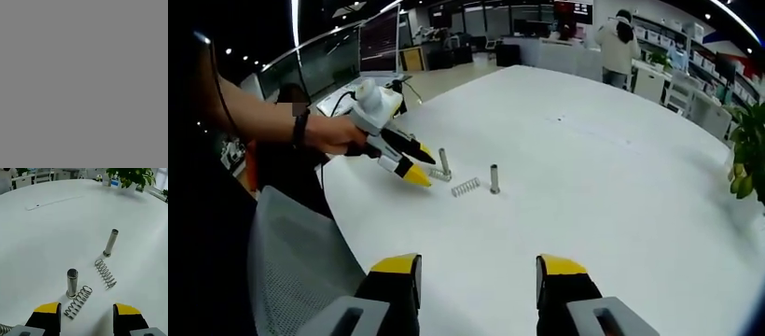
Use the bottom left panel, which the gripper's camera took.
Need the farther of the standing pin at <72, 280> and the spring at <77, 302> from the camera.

the spring

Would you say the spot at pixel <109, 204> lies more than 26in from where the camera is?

no

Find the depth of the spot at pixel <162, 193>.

That's 272.1cm.

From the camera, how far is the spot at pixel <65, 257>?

About 19.5cm from the camera.

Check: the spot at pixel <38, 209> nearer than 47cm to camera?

yes

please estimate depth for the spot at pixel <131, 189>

I'd estimate 65.8cm.

